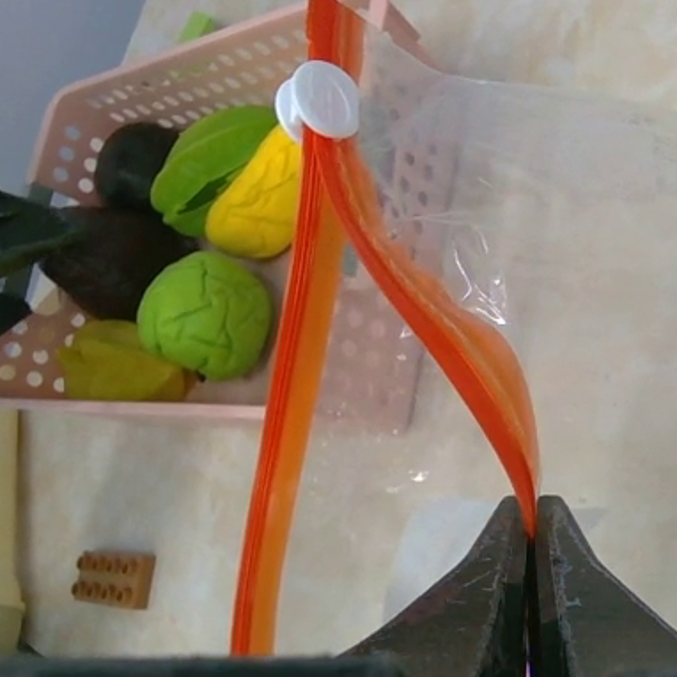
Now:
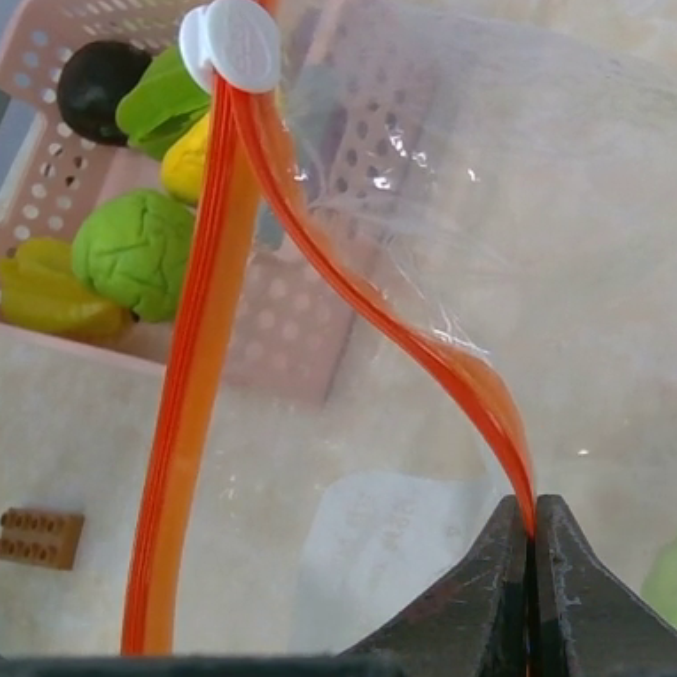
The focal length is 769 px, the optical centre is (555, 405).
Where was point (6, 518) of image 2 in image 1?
[82, 561]
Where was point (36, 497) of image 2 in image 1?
[109, 540]
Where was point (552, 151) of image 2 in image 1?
[588, 184]
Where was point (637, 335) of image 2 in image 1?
out of view
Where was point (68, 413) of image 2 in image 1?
[133, 457]
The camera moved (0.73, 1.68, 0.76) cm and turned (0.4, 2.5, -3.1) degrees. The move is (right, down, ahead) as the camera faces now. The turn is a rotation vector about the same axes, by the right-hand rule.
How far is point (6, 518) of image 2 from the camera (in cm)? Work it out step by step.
Match in image 1: (82, 561)
Lens distortion: too large to triangulate
Depth by eye ≈ 46.1 cm
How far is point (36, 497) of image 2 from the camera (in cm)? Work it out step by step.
Match in image 1: (109, 540)
Lens distortion: too large to triangulate
Depth by eye ≈ 47.2 cm
